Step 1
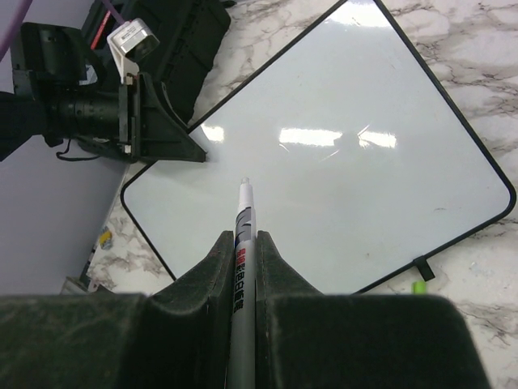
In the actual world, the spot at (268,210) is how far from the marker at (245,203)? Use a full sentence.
The straight-line distance between the spot at (268,210) and the marker at (245,203) is 9.9 inches.

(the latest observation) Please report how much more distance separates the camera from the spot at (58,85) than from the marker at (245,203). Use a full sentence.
How much farther the spot at (58,85) is than the marker at (245,203) from the camera: 7.6 inches.

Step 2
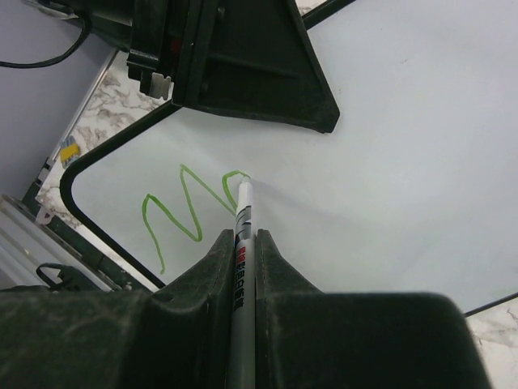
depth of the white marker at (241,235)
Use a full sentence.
From where the picture was taken, the white marker at (241,235) is about 5.3 inches away.

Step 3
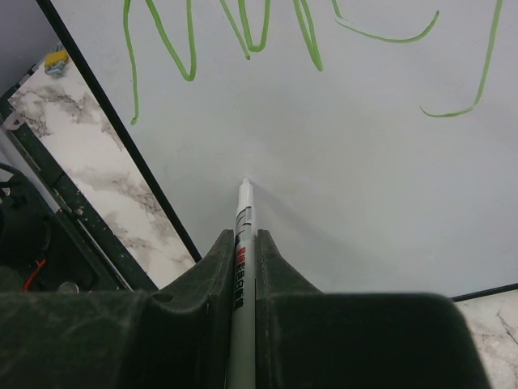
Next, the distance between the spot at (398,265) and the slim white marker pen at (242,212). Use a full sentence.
A straight line from the spot at (398,265) to the slim white marker pen at (242,212) would be 5.3 inches long.

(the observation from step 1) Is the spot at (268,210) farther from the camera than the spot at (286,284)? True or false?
True

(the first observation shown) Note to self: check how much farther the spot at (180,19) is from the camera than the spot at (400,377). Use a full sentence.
The depth gap between the spot at (400,377) and the farther spot at (180,19) is 22.7 inches.

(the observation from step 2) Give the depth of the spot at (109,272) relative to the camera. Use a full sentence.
The distance from the camera to the spot at (109,272) comes out to 18.0 inches.

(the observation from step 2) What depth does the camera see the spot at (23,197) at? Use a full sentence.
The scene depth at the spot at (23,197) is 21.3 inches.

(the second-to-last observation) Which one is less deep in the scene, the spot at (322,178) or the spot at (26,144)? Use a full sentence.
Of the spot at (322,178) and the spot at (26,144), the one in front from the camera's view is the spot at (322,178).

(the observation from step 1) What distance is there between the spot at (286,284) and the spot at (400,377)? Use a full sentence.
The estimated distance from the spot at (400,377) to the spot at (286,284) is 2.2 inches.

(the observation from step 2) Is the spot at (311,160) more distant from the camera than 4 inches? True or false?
True

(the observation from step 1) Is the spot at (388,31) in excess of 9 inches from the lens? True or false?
True

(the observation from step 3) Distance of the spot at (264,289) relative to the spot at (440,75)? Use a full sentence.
Measured in 3D, the distance from the spot at (440,75) to the spot at (264,289) is 5.7 inches.

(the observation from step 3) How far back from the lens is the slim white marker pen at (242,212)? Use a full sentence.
The slim white marker pen at (242,212) is at a depth of 6.0 inches.

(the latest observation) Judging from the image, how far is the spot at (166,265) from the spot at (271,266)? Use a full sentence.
The distance of the spot at (166,265) from the spot at (271,266) is about 10.2 inches.

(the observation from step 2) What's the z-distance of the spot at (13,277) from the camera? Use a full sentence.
The estimated depth of the spot at (13,277) from the camera is 19.3 inches.

